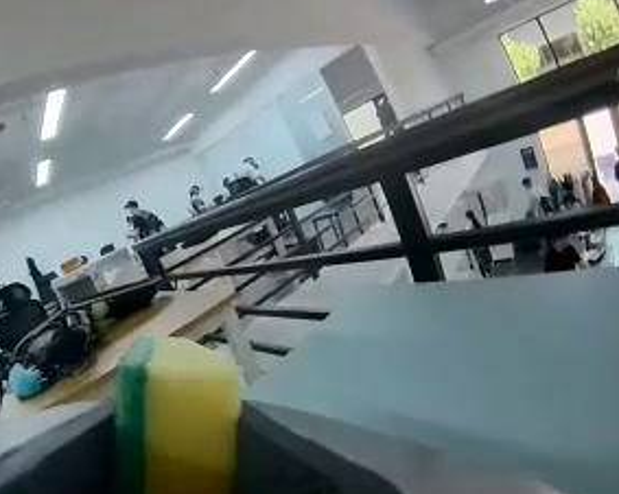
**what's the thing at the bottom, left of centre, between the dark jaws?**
yellow and green sponge

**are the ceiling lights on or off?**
on

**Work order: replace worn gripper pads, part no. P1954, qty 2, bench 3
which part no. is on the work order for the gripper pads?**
P1954

**How much larger is the depth of the surface at (375, 272) than that of the surface at (440, 350)? A rough figure will do.**
Roughly 9 feet.

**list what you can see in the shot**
sponge, gripper jaws, black railing, tables, people, ceiling lights, windows

